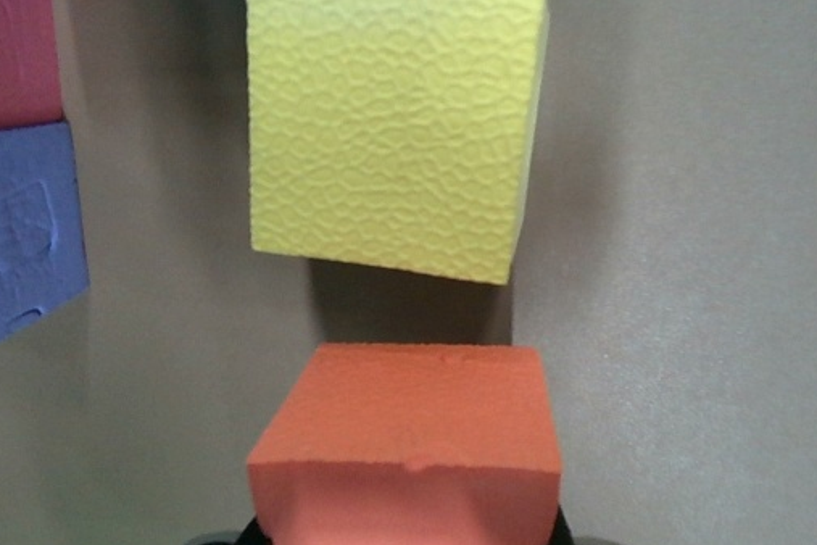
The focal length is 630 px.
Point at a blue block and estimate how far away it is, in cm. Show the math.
Pixel: (10, 236)
Opposite edges: (12, 129), (12, 332)
Size in pixels = 332 - 129 = 203 px
Physical size ≈ 6.3 cm
Distance = focal length × physical size / size in pixels = 630 × 6.3 / 203 = 19.6 cm
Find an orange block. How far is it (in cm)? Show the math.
Pixel: (405, 470)
Opposite edges: (255, 506), (556, 506)
Size in pixels = 556 - 255 = 301 px
Physical size ≈ 5.9 cm
Distance = focal length × physical size / size in pixels = 630 × 5.9 / 301 = 12.3 cm
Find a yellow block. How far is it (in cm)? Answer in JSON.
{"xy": [393, 83], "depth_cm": 13.1}
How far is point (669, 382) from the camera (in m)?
0.210
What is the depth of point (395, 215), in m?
0.140
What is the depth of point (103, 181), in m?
0.216
